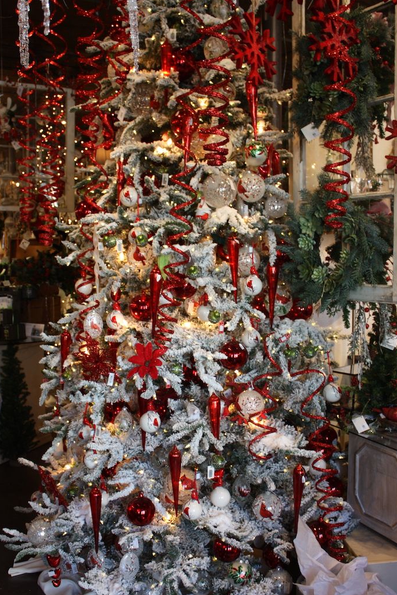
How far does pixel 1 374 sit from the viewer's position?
4720mm

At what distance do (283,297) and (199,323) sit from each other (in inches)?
17.8

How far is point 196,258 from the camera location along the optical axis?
2717 millimetres

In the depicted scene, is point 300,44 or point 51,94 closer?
point 300,44

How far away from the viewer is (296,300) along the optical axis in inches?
118

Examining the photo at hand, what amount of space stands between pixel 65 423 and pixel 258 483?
1081 mm

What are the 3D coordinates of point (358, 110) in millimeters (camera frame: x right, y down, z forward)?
(715, -832, 2715)

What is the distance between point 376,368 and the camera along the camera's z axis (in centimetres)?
288

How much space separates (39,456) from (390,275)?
3.18 metres

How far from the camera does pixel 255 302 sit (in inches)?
118

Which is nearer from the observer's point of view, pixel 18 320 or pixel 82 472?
pixel 82 472

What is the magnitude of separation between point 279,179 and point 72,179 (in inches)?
118

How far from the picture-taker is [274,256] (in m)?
2.83

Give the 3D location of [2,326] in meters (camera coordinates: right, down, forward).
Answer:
(-1.60, 0.23, 4.91)

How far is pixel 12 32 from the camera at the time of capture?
720 cm

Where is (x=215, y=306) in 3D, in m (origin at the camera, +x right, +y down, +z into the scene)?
(0.08, 0.04, 2.70)

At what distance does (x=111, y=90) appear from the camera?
3.29 meters

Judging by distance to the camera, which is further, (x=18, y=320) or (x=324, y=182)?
(x=18, y=320)

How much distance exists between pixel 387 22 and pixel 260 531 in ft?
7.84

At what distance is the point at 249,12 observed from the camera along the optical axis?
2.92 metres

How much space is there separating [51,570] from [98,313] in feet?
4.38
